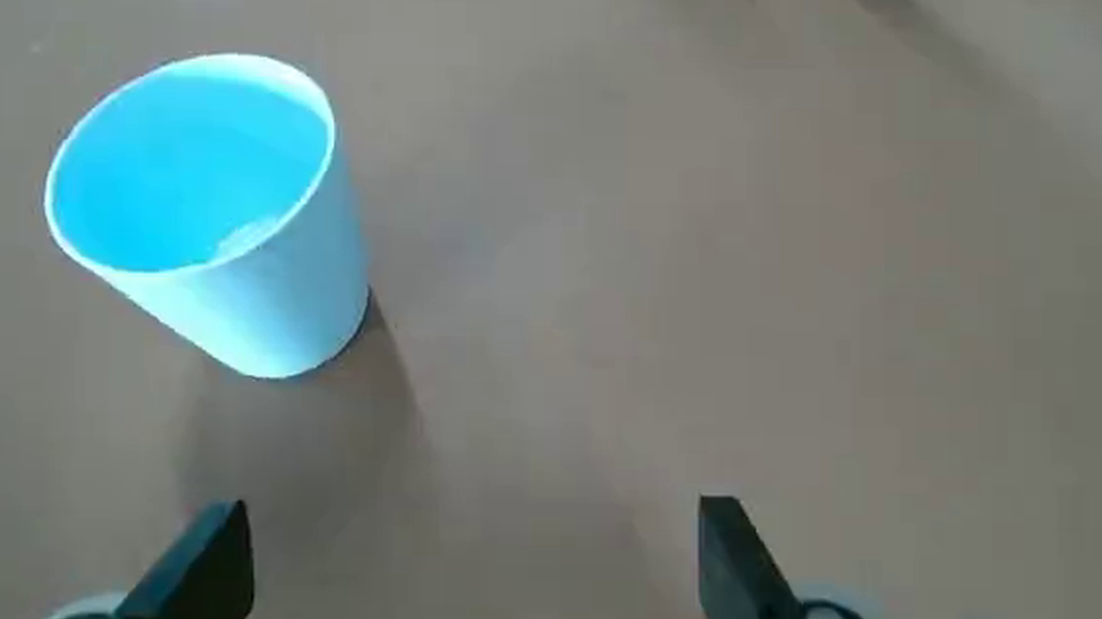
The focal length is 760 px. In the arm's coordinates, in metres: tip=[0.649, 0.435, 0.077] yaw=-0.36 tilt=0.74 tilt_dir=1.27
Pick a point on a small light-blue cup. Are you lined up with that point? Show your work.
Small light-blue cup: pixel (199, 185)
Going straight down, the gripper lands at: (509, 578)
Offset right in the picture: about -0.097 m
Offset up in the picture: about 0.111 m
Picture right, in the arm's axes = (cos(yaw), sin(yaw)) = (cos(-0.36), sin(-0.36)) = (0.936, -0.352)
Picture up, in the arm's axes = (-sin(yaw), cos(yaw)) = (0.352, 0.936)
Move = offset right * picture right + offset up * picture up = -0.097 * (0.936, -0.352) + 0.111 * (0.352, 0.936) = (-0.052, 0.138) m
Target = tip + move = (0.649, 0.435) + (-0.052, 0.138) = (0.597, 0.573) m
Distance to move = sqrt((-0.052)^2 + 0.138^2) = 0.147 m
Lined up (within 0.02 m)? 0.147 >= 0.02, so no
